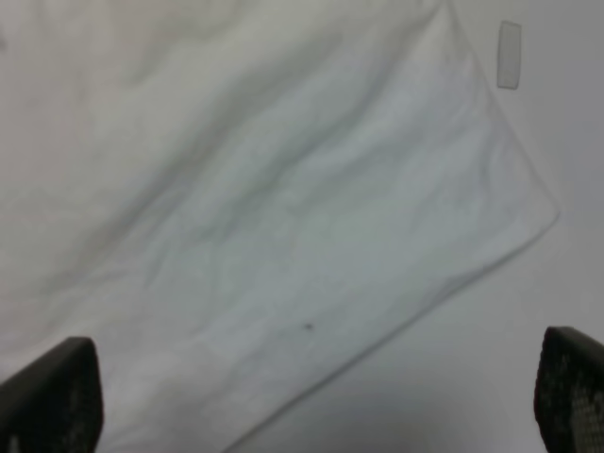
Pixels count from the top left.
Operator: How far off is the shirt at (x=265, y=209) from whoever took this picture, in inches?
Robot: It's 10.3 in away.
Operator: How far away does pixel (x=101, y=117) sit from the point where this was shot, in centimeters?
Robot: Pixel (x=101, y=117) sits about 23.0 cm away.
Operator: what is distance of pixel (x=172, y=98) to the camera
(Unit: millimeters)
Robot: Pixel (x=172, y=98) sits about 241 mm away.
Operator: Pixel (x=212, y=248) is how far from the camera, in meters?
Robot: It's about 0.260 m away.
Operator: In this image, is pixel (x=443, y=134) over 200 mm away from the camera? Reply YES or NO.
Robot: YES.
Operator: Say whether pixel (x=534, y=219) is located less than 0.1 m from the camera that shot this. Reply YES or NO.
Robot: NO.
